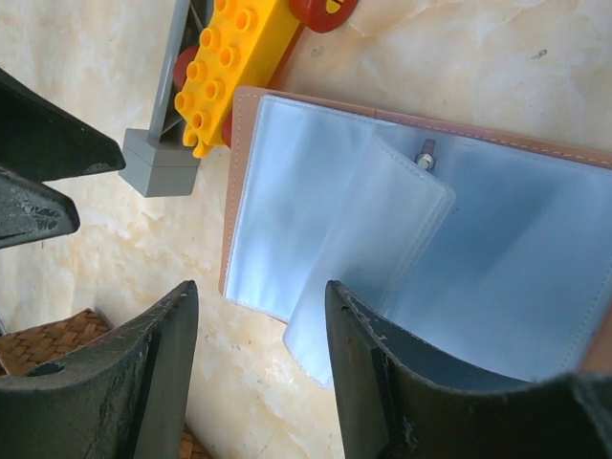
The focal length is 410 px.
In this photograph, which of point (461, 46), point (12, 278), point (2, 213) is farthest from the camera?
point (12, 278)

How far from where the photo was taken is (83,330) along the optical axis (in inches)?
12.33

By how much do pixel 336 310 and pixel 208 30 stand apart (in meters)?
0.134

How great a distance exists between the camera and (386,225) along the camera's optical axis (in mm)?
143

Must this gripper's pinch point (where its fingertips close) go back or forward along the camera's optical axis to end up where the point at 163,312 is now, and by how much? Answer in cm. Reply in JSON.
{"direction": "back", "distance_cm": 4.3}

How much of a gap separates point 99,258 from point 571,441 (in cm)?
35.0

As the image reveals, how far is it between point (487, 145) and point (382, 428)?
0.317 feet

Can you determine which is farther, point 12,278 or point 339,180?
point 12,278

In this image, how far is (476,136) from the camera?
0.479 feet

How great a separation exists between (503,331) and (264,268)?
9.5cm

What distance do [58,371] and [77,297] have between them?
0.341 metres

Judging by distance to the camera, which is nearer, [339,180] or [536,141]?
[536,141]

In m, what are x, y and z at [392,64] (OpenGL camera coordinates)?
(0.033, 0.064, -0.164)

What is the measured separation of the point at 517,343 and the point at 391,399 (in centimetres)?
8.3

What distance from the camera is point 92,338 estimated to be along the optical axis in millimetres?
309

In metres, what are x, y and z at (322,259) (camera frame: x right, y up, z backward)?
(0.006, -0.012, -0.166)

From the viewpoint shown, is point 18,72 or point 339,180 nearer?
point 339,180

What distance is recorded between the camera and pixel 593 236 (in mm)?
123

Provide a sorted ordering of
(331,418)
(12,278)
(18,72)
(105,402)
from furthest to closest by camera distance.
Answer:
1. (12,278)
2. (18,72)
3. (331,418)
4. (105,402)

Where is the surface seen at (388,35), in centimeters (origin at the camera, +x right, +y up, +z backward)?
(3.2, 7.5, -16.4)

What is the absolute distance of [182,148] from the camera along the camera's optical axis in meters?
0.228

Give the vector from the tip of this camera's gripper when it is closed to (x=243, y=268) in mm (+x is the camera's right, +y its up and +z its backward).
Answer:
(-12, 4, -37)

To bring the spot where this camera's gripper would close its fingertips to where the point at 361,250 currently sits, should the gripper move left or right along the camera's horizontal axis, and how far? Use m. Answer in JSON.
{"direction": "right", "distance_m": 0.036}

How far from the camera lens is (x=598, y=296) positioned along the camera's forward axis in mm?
124

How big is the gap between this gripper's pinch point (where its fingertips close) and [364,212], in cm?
4.6

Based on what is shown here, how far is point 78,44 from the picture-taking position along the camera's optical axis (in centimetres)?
31.4

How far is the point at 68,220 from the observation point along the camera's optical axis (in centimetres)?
12.9
